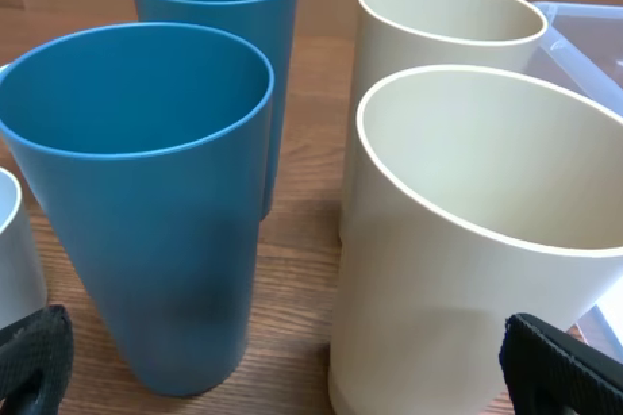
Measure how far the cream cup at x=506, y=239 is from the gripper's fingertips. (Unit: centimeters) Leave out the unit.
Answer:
5.3
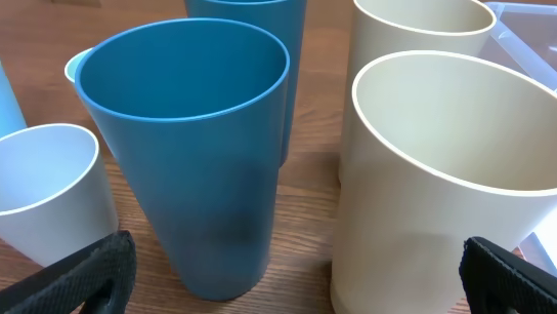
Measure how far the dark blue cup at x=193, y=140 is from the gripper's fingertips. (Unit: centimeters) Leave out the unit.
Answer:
5.5
